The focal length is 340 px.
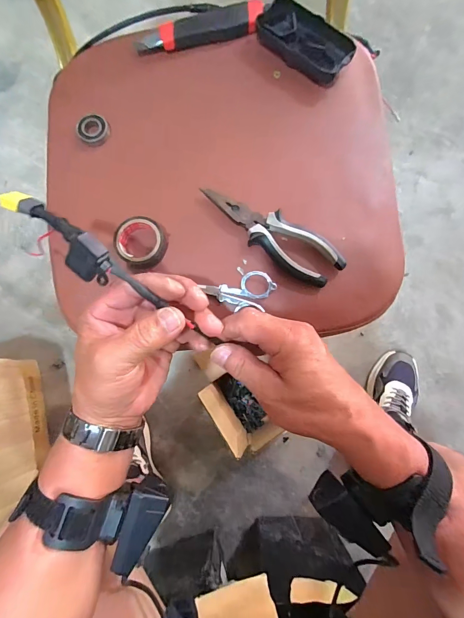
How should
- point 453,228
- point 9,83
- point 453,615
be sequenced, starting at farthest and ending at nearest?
point 9,83
point 453,228
point 453,615

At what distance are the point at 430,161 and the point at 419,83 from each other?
188mm

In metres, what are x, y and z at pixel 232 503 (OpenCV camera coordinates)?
(0.001, 0.430, 0.743)

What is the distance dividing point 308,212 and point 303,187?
31mm

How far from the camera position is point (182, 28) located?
38.0 cm

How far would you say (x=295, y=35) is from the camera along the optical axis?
0.372 metres

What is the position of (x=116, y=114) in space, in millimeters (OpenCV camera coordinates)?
(-130, -219, 379)

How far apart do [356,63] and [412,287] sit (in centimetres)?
53.3

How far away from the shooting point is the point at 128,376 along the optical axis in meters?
0.241

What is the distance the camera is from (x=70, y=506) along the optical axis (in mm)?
246

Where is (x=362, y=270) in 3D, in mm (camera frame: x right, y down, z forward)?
(133, -39, 344)

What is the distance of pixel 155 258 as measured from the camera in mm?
352

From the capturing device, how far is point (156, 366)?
287 millimetres

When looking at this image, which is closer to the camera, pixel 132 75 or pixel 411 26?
pixel 132 75

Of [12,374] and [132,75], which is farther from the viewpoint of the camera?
[12,374]

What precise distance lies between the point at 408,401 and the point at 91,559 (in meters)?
0.643

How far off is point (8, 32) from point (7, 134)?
28.3 cm

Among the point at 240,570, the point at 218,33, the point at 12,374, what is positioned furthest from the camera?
the point at 240,570

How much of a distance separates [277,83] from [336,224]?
183 mm

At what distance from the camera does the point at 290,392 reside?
0.246 metres

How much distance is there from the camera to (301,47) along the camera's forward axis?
1.228 feet

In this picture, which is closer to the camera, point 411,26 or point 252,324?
point 252,324

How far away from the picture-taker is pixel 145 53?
38.5cm
